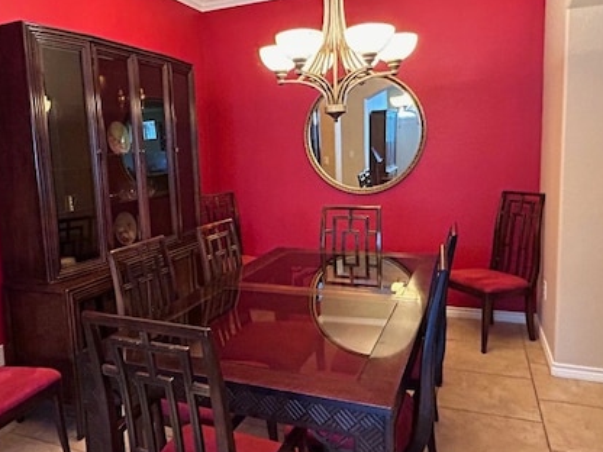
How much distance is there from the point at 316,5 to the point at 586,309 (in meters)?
2.84

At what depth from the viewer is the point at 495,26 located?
150 inches

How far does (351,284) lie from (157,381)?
1.44 m

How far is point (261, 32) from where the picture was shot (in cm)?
431

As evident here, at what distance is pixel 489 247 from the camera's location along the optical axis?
4076 mm

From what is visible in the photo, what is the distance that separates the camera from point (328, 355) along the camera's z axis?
1.67 m

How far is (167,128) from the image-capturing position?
3320 mm

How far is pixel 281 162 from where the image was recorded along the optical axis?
4.42 m

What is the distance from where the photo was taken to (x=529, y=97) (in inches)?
150

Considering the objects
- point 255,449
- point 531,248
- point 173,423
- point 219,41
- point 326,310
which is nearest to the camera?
point 173,423

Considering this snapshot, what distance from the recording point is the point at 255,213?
15.0 feet

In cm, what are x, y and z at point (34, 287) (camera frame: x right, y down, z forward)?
(-133, 31, 247)

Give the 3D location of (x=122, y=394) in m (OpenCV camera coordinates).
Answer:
(-0.45, 0.42, 1.27)

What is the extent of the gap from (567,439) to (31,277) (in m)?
2.65

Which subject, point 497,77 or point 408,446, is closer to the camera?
point 408,446

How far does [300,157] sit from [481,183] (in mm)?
1399

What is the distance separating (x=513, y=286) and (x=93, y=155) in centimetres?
270

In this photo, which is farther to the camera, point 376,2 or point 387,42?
point 376,2

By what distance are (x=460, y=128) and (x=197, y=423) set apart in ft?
10.9

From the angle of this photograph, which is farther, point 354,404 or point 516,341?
point 516,341

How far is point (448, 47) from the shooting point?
392cm

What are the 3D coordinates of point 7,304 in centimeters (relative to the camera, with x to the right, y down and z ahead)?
(-152, 41, 255)

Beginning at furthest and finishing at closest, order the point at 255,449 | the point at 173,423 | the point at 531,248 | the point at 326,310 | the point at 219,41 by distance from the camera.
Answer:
the point at 219,41 → the point at 531,248 → the point at 326,310 → the point at 255,449 → the point at 173,423
